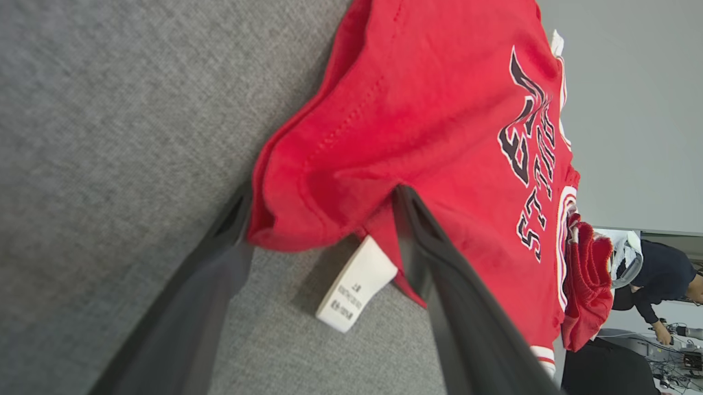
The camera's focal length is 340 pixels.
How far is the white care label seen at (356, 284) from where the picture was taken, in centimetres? 12.7
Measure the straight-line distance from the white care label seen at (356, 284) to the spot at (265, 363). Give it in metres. 0.041
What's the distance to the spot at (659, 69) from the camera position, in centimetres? 69.3
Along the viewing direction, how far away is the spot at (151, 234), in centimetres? 7.5
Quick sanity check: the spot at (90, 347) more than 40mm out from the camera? Yes
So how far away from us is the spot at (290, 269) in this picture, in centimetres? 10.8
